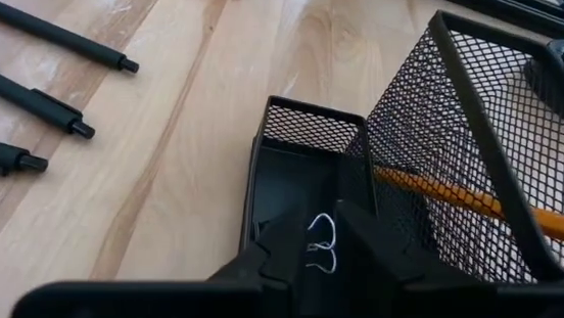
[request] quick check: the spot at pixel column 230, row 197 or the spot at pixel column 103, row 35 closer to cam?
[reply] the spot at pixel column 230, row 197
[request] hey which is further back, the spot at pixel column 300, row 56 or the spot at pixel column 160, row 291
[reply] the spot at pixel column 300, row 56
[request] What depth would a depth sensor at the camera report for the spot at pixel column 205, row 239?
[reply] about 149 millimetres
[request] When you look at this picture and think about how far things are from the camera, which would you say is nearer, the spot at pixel column 155, row 40 or the spot at pixel column 181, row 141?
[reply] the spot at pixel column 181, row 141
